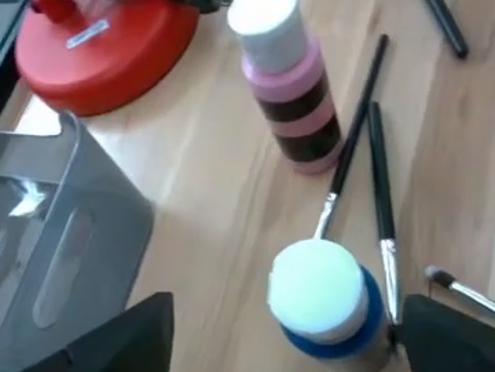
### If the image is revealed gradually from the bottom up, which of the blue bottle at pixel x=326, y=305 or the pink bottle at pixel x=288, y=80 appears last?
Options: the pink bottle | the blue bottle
the pink bottle

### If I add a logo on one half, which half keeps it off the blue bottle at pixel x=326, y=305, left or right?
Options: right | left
left

